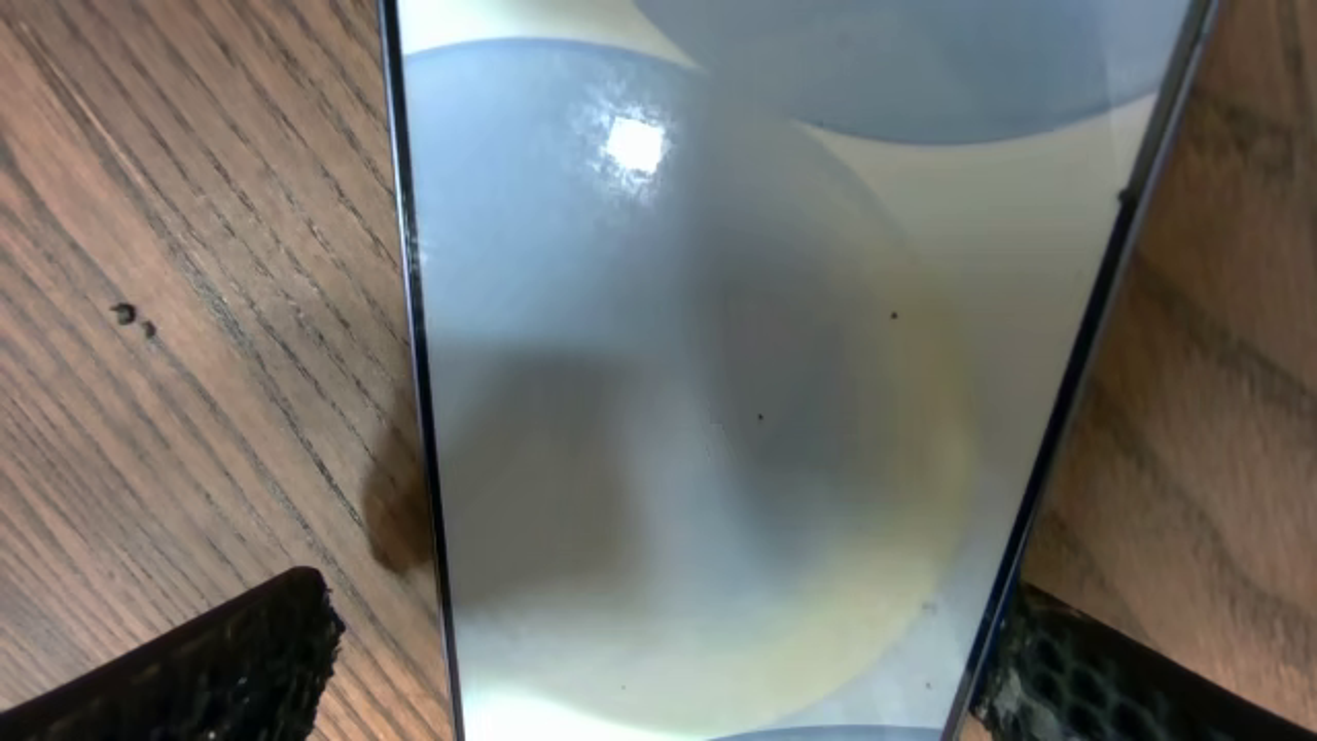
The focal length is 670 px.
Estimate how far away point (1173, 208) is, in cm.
7.4
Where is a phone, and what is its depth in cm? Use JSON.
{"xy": [770, 208], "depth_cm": 7.8}
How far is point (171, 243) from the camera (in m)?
0.09
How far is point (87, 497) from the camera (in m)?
0.11
